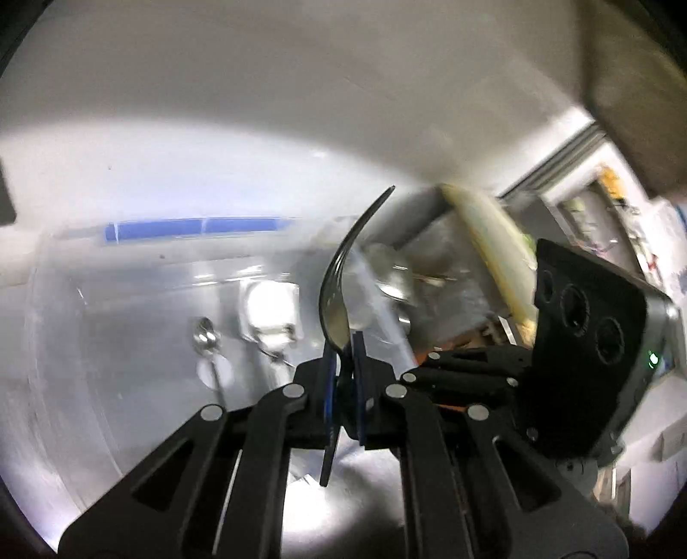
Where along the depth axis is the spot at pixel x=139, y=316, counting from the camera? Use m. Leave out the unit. 0.241
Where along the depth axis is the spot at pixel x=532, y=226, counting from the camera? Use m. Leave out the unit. 0.438
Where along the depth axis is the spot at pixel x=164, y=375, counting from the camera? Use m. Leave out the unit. 0.232
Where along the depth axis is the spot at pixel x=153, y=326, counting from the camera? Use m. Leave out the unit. 0.248
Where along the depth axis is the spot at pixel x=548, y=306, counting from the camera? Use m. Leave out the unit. 0.110
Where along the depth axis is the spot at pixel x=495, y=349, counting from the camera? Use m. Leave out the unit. 0.124
